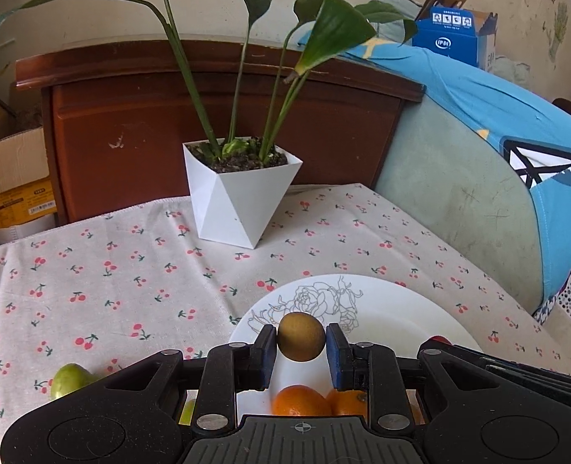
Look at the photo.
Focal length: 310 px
What is the distance between the camera and the brown kiwi located at (302,337), in inches?
Answer: 5.3 in.
What is the distance between the camera and the spot at (405,104), in inches?
Answer: 16.8 in.
What is the distance between the camera and the white plate located at (390,314), in inches?
Answer: 9.3 in.
What is the distance between the camera and the spot at (77,114), in inches?
Answer: 8.4 in.
What is the distance between the camera and the spot at (442,252), in inches?
Answer: 13.2 in.
What is the distance between the camera and the spot at (364,297), in inches?
Answer: 9.5 in.
depth from camera for the spot at (562,212)
Use inches.
Answer: 9.8 in.
